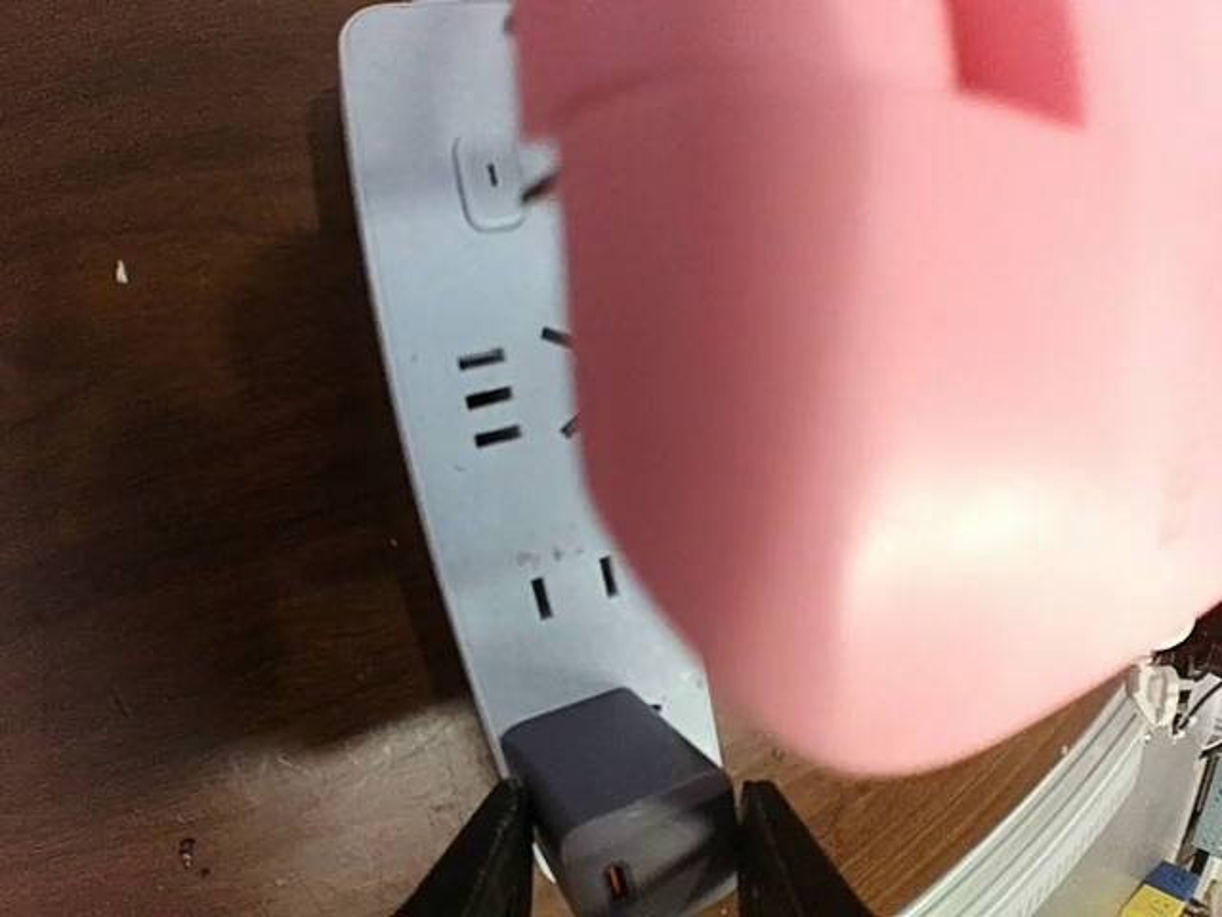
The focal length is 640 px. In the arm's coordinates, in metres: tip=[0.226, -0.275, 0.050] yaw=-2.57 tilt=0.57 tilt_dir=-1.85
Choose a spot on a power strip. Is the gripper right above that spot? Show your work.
Power strip: at (554, 619)
Where the gripper would land: (634, 809)
Error right in the image ~ -0.006 m
Error up in the image ~ 0.028 m
Image right, in the arm's axes = (cos(yaw), sin(yaw)) = (cos(-2.57), sin(-2.57)) = (-0.841, -0.541)
Image up, in the arm's axes = (-sin(yaw), cos(yaw)) = (0.541, -0.841)
Move = error right * image right + error up * image up = -0.006 * (-0.841, -0.541) + 0.028 * (0.541, -0.841) = (0.020, -0.020) m
New position = tip + move = (0.226, -0.275) + (0.020, -0.020) = (0.246, -0.295) m
Length of the move = sqrt(0.020**2 + (-0.020)**2) = 0.028 m
Lined up (within 0.02 m)? 0.028 >= 0.02, so no
